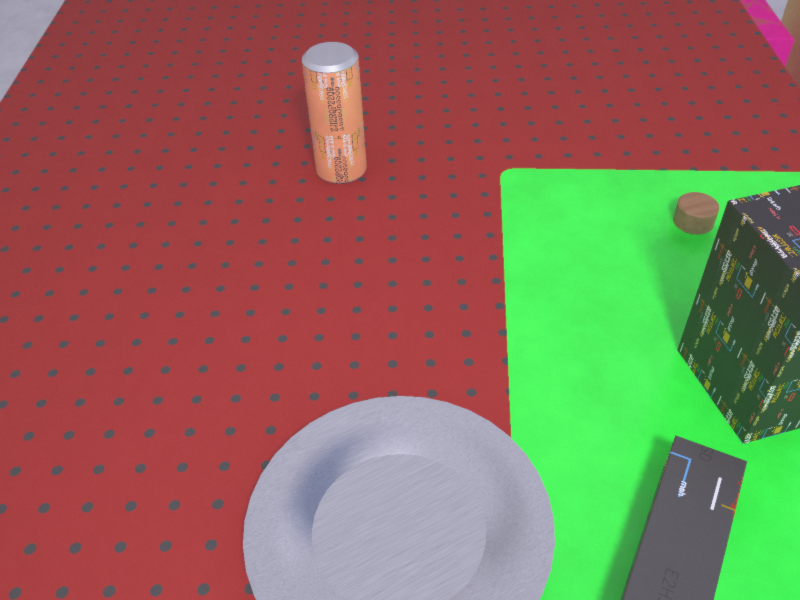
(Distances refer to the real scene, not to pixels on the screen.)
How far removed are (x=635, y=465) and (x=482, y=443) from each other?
11.2 cm

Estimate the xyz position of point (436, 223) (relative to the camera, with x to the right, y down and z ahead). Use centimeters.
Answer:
(3.5, -7.4, 76.7)

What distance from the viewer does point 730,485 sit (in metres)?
0.516

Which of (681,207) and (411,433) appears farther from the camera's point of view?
(681,207)

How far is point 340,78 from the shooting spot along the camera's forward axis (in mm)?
726

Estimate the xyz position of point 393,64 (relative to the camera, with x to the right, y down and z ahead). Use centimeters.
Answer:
(-0.8, -29.3, 98.1)

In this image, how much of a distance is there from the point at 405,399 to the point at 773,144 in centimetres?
52.0

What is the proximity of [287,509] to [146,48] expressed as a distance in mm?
723

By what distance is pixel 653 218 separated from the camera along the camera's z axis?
2.500 ft

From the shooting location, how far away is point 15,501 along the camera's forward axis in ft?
1.863

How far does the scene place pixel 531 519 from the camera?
531mm

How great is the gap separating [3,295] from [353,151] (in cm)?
35.2

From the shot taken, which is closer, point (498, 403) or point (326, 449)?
point (326, 449)

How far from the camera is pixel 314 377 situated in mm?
639

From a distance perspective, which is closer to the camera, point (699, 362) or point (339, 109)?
point (699, 362)

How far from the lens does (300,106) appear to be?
36.25 inches

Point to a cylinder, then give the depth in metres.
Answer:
(696,213), 0.729 metres

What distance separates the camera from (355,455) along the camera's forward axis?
578 millimetres
